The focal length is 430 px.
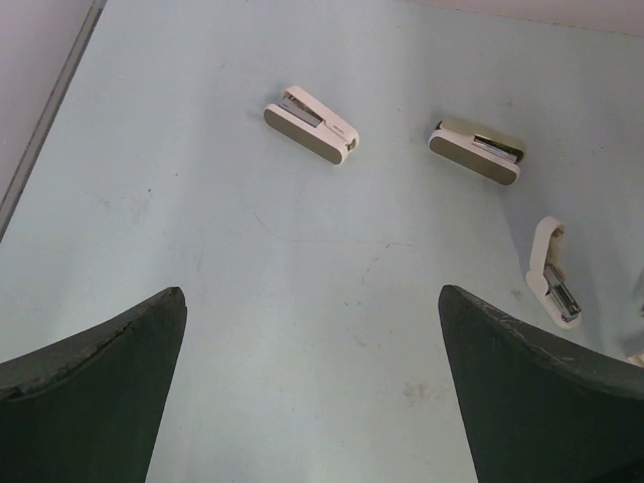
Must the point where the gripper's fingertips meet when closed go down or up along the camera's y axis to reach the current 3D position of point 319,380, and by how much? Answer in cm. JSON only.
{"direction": "down", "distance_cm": 10.3}

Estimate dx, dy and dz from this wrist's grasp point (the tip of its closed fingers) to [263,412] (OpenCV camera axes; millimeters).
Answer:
(-46, 124, 210)

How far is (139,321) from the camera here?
10.9cm

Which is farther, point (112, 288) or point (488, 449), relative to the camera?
point (112, 288)

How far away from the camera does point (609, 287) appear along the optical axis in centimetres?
44.9

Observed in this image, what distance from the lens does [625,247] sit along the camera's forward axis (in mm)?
474

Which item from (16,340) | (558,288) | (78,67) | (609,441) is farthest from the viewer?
(78,67)

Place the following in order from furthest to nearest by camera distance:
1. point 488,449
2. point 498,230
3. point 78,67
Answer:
point 78,67 > point 498,230 > point 488,449

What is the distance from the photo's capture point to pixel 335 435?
1.173 feet

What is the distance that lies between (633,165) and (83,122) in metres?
0.646

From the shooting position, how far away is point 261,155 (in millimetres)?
471

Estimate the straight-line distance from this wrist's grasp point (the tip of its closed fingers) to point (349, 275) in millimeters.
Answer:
274

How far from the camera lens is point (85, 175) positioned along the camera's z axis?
1.435ft

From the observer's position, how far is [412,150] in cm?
49.8

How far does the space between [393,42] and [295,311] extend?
0.392 meters

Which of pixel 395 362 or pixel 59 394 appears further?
pixel 395 362

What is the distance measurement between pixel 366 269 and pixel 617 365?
1.133ft

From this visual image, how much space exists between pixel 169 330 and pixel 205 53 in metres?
0.483

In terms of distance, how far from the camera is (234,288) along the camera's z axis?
40.3cm

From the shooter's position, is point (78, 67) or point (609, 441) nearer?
point (609, 441)

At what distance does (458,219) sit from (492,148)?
0.310ft

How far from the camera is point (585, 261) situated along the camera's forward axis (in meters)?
0.459

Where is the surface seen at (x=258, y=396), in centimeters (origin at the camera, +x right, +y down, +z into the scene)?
(-5.4, 13.1, 36.4)

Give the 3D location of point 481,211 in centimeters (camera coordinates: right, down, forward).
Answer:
(17.3, -3.2, 47.1)

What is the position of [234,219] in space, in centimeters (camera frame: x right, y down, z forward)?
(-8.8, -2.2, 43.4)

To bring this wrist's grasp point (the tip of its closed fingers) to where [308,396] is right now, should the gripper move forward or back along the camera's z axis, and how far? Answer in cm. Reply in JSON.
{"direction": "forward", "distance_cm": 21.9}

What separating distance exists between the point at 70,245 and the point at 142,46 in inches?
10.61
